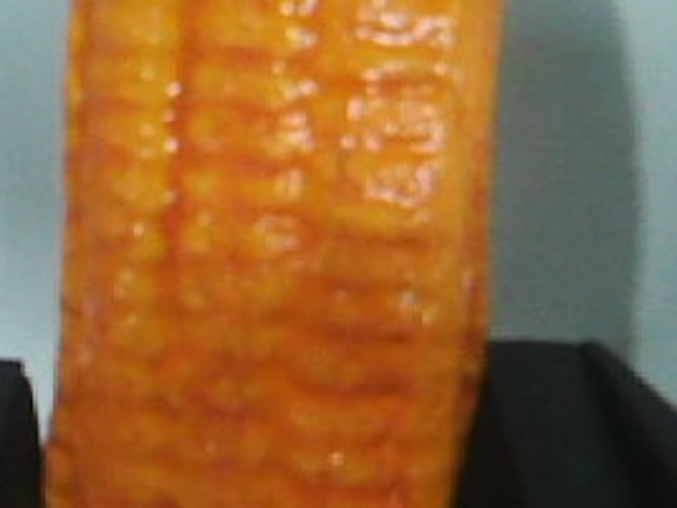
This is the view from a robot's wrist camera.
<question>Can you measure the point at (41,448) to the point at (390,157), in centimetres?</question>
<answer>4.2 cm</answer>
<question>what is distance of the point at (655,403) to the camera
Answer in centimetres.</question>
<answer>10.3 cm from the camera.</answer>
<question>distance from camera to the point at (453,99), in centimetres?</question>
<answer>About 10.0 cm.</answer>
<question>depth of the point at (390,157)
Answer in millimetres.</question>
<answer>That's 99 mm.</answer>
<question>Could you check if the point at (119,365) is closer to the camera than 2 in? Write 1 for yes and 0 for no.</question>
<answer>0</answer>
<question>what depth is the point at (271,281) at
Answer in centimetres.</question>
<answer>9.9 cm, roughly.</answer>
